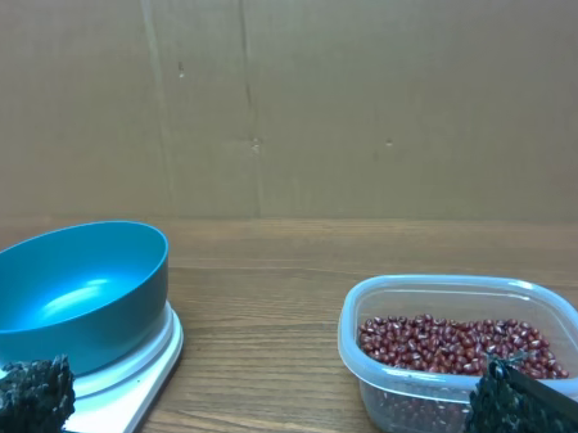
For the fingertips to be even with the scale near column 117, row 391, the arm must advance 0.161 meters.
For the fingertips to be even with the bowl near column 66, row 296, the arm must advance 0.262 meters.
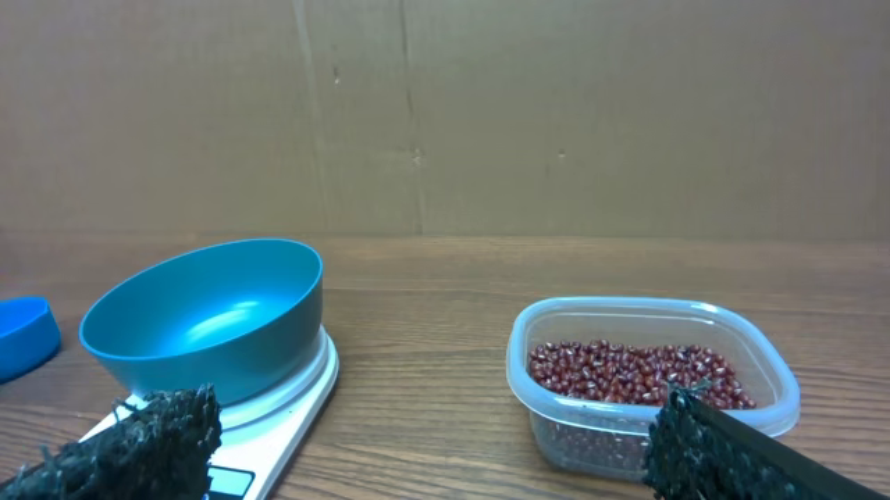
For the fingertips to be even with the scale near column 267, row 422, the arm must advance 0.161 meters.
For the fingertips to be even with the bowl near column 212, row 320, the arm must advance 0.261 meters.
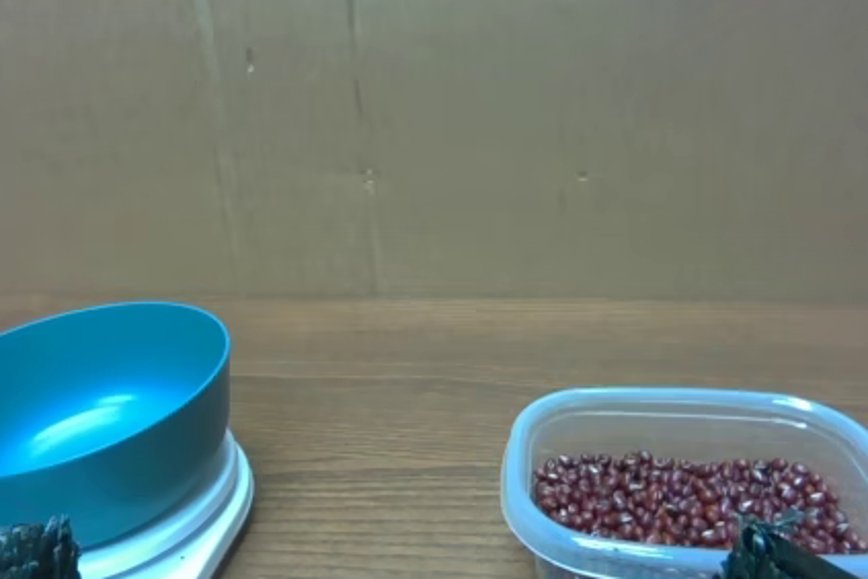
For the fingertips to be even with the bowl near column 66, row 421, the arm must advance 0.262 meters.
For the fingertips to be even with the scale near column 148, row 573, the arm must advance 0.161 meters.
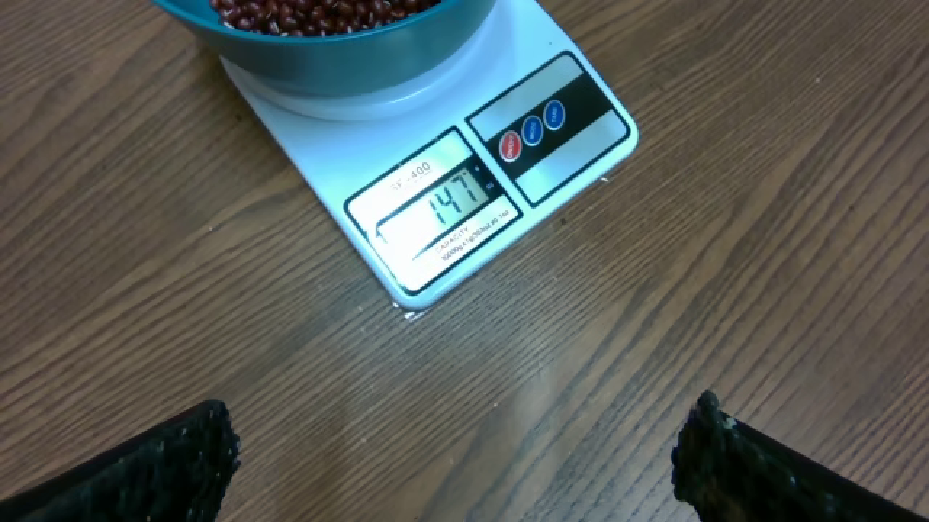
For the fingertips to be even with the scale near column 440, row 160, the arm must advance 0.156 meters.
